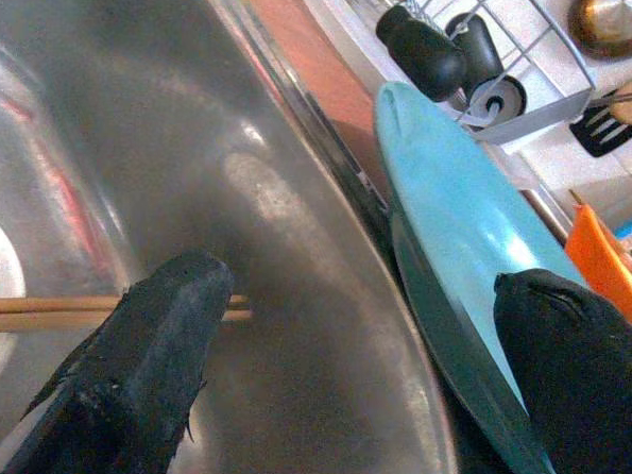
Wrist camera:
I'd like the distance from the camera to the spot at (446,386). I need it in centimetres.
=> The camera is 12.6 cm from the spot at (446,386).
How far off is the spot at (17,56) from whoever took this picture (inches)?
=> Approximately 10.1 in.
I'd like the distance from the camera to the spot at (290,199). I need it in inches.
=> The camera is 7.1 in from the spot at (290,199).
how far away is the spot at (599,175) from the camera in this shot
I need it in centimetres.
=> Close to 67.1 cm.
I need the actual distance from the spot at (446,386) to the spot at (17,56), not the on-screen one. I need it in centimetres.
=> That's roughly 29.3 cm.
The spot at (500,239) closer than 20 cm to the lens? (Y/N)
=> N
